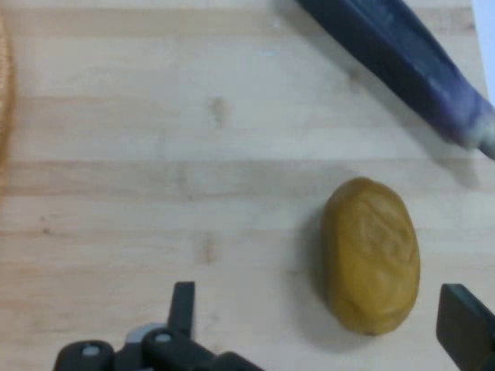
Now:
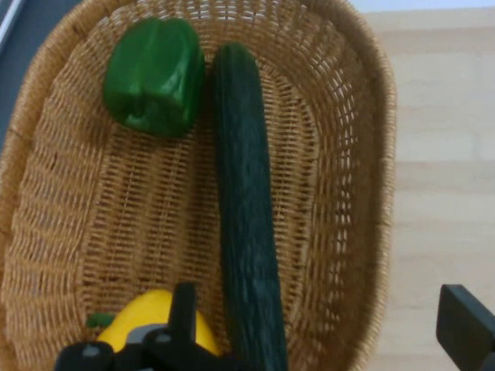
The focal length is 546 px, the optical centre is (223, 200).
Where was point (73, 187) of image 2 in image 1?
out of view
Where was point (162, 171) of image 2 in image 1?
out of view
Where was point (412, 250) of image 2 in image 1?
[69, 266]
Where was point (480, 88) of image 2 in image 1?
[174, 78]
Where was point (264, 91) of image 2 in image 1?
out of view
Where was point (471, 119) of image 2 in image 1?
[158, 114]
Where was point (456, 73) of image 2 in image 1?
[150, 60]
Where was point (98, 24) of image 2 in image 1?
out of view
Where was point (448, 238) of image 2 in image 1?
[112, 251]
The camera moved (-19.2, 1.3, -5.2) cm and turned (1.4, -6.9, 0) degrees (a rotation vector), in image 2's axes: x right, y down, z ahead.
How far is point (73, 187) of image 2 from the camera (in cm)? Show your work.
Match in image 1: out of view, so can't triangulate
Depth ≈ 43.1 cm
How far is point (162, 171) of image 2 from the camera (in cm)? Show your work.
Match in image 1: out of view, so can't triangulate
Depth ≈ 43.9 cm
